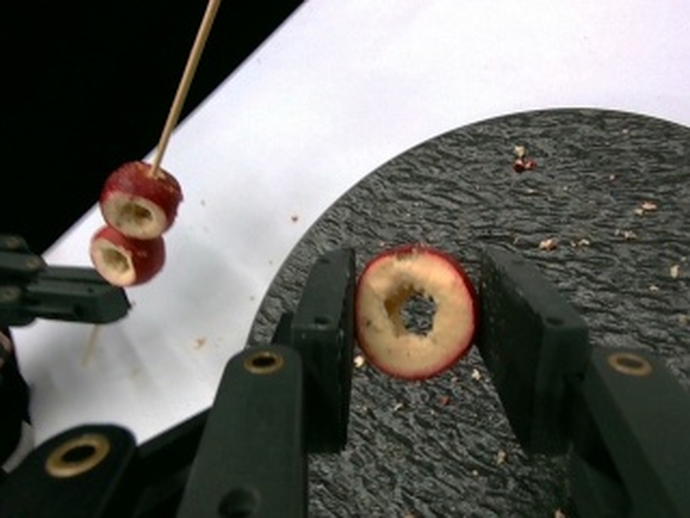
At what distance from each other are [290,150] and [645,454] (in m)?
0.322

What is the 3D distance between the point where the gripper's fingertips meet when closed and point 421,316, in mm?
82

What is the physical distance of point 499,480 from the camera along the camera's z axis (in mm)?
141

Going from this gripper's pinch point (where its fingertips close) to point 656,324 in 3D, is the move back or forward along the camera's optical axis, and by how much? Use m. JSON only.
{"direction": "forward", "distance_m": 0.028}

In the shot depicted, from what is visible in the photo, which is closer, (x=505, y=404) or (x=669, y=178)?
(x=505, y=404)

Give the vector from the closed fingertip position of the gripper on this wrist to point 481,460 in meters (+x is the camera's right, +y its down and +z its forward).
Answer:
(0.027, 0.059, 0.036)

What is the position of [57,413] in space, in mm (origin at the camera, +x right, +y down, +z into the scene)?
(-182, 98, 308)

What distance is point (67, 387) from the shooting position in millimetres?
319

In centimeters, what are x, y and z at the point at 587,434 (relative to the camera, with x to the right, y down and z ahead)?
(3.5, 2.5, 6.4)

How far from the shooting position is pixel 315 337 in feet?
0.244

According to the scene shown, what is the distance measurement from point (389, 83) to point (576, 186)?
0.184 metres

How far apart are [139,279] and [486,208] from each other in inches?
6.16

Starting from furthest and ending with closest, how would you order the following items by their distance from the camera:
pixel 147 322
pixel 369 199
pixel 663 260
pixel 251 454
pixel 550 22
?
pixel 147 322 → pixel 550 22 → pixel 369 199 → pixel 663 260 → pixel 251 454

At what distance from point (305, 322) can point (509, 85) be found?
0.763 feet

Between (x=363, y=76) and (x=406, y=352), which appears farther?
(x=363, y=76)

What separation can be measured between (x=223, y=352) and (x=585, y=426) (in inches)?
8.60

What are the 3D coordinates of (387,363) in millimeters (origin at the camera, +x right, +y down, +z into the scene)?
(9, 22, 99)

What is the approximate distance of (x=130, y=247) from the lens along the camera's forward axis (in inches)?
8.18

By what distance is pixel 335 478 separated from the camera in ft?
0.550

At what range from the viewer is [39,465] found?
0.056m

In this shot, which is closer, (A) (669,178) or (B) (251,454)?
(B) (251,454)

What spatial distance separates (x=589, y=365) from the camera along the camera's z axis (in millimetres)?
66

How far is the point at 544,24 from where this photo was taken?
272mm

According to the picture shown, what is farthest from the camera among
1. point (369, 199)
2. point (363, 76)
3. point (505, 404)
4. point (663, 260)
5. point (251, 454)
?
point (363, 76)

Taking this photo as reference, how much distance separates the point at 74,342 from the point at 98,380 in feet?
0.200

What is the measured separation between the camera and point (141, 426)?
25.9 centimetres

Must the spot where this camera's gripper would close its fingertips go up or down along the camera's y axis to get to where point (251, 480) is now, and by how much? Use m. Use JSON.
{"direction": "down", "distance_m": 0.017}
